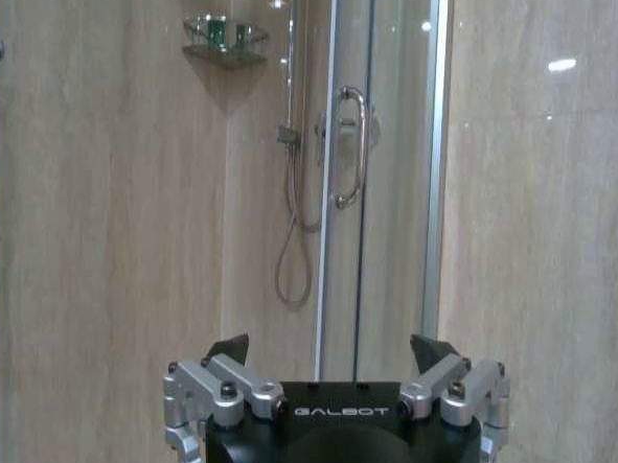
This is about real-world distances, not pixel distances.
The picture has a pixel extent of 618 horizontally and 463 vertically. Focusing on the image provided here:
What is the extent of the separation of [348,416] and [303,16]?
1.190m

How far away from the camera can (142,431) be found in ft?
3.952

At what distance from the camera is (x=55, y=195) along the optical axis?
96.2 cm

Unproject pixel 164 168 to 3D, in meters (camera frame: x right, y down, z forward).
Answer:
(-0.514, -0.169, 1.221)

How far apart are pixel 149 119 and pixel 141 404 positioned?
74.7 centimetres

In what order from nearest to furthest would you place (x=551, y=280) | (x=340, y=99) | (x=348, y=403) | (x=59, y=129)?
(x=348, y=403)
(x=340, y=99)
(x=551, y=280)
(x=59, y=129)

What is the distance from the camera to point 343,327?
61.3 centimetres

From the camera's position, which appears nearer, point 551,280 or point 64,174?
point 551,280

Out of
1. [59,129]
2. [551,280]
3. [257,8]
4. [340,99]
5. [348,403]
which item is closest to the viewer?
[348,403]

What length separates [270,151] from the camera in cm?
126.2

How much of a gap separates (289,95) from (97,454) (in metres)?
1.086

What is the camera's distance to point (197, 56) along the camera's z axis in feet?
4.245

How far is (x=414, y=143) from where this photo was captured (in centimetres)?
95.1

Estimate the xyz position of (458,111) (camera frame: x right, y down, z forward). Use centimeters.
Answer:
(38.8, -23.3, 86.9)

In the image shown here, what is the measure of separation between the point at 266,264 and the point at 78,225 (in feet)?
1.955

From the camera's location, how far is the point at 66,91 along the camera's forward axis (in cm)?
96.9

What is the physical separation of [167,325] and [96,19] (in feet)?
2.571

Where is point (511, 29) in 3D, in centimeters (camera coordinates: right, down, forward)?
(48.4, -36.1, 79.8)

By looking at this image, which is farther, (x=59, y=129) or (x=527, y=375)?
(x=59, y=129)

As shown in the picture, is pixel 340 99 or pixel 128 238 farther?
pixel 128 238

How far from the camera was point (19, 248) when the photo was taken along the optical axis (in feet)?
2.971

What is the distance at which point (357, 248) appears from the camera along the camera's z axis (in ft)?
2.008

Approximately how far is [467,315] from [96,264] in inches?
42.87
